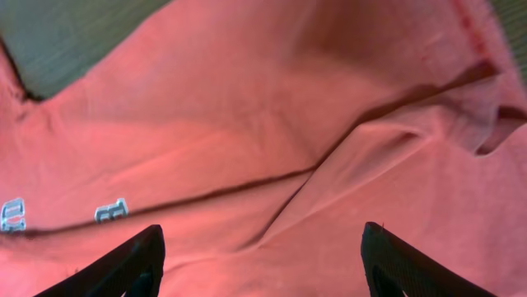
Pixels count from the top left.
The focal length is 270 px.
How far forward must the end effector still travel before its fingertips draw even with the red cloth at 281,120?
14.0 centimeters

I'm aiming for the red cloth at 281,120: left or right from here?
right

